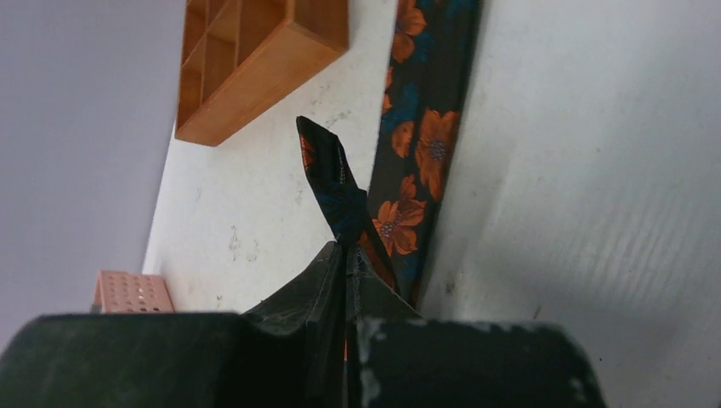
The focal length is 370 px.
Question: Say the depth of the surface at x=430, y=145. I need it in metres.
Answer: Roughly 0.191 metres.

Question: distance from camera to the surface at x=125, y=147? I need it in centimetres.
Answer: Looks like 59.6 centimetres.

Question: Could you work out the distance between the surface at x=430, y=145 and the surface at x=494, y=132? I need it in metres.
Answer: 0.033 metres or so.

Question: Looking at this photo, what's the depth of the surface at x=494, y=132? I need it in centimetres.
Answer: Estimated at 17.1 centimetres.

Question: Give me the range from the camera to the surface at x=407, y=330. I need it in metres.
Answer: I'd estimate 0.033 metres.

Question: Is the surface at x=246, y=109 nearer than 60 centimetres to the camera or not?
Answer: Yes.

